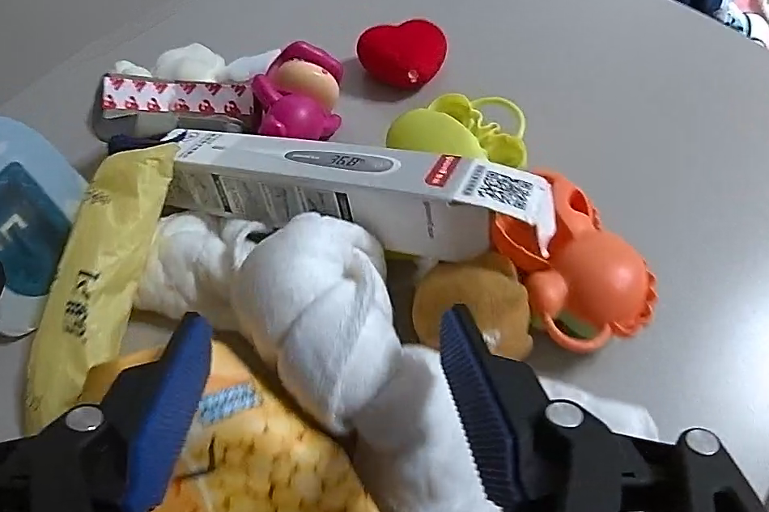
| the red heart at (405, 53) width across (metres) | 0.05 |
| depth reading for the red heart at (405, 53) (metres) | 0.25 |
